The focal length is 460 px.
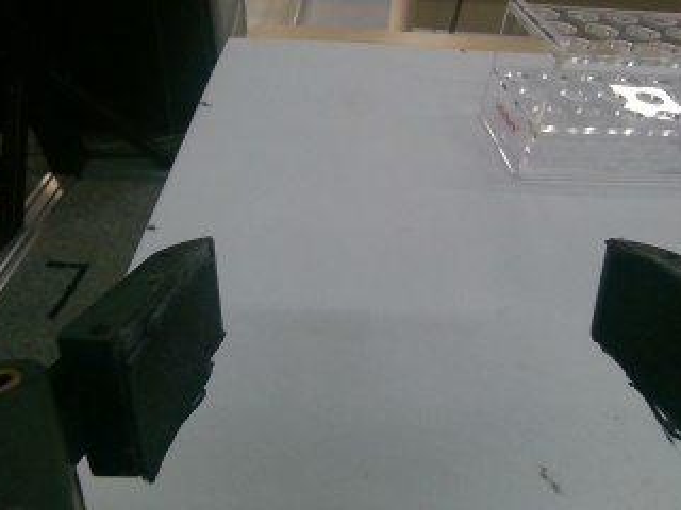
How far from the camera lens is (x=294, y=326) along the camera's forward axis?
17.9 centimetres

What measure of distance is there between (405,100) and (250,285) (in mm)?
200

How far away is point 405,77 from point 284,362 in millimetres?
269

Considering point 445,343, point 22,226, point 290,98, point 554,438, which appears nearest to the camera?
point 554,438

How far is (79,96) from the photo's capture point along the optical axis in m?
1.177

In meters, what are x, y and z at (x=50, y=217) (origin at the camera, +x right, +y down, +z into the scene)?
(-0.744, -0.096, 1.209)

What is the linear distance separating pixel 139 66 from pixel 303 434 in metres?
1.287

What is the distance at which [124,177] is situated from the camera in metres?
1.356

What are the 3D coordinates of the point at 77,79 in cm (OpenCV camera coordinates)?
(-67.6, -45.2, 121.0)

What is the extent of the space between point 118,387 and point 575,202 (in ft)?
0.816

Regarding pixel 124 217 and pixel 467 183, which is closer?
pixel 467 183

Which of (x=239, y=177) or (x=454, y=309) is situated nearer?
(x=454, y=309)

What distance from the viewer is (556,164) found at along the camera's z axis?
272 mm

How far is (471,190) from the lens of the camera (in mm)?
252

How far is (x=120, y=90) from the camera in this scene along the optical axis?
4.077 feet

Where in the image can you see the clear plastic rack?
(643, 100)

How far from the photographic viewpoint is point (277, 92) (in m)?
0.326

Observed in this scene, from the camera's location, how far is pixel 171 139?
1.369m
